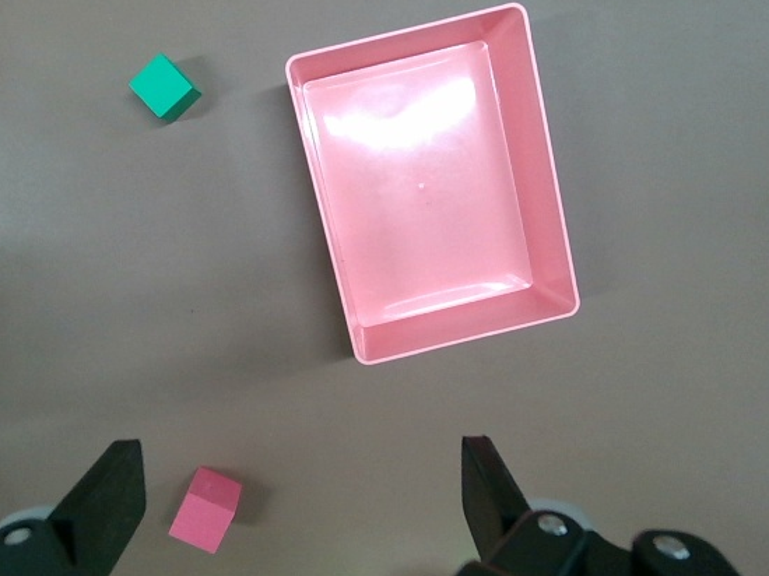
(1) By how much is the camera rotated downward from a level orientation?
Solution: Roughly 76°
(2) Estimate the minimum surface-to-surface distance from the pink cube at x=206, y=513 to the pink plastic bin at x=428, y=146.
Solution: Roughly 23.8 centimetres
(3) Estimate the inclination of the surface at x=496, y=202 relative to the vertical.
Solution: Roughly 89°
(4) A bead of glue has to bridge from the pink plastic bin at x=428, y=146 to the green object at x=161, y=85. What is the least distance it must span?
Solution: Roughly 10.1 centimetres
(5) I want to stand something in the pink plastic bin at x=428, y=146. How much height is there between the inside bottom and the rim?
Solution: Roughly 9.0 centimetres
